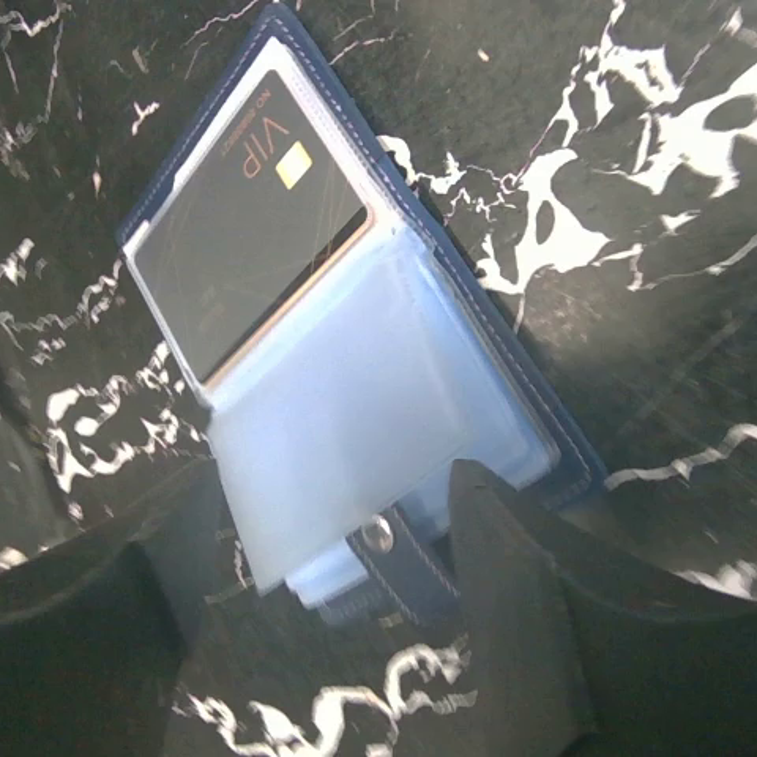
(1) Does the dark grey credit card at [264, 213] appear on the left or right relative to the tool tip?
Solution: Left!
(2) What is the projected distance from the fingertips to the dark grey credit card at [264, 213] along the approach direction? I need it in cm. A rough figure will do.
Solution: The dark grey credit card at [264, 213]: 8 cm.
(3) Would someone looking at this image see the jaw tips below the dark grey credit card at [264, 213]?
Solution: Yes.
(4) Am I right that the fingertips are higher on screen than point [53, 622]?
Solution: Yes.
